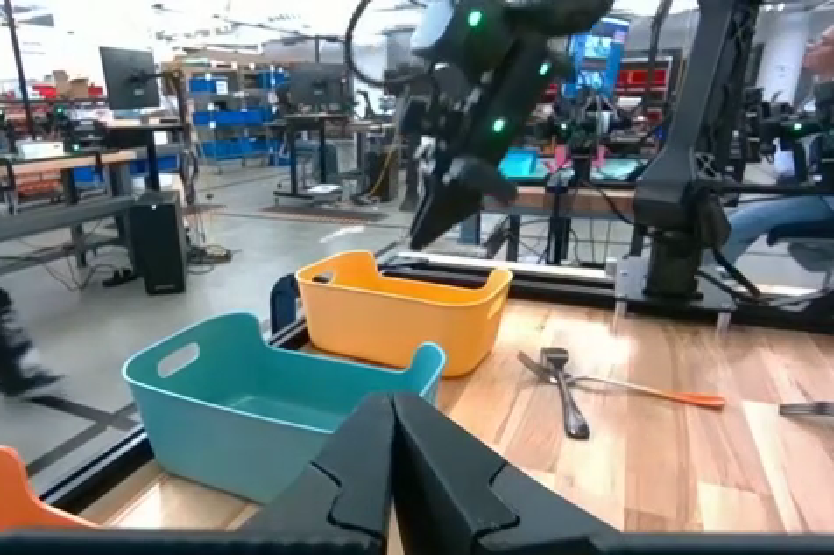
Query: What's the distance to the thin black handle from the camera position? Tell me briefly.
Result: Around 462 mm.
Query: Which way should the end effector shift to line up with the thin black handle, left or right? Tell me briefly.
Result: Looks like right.
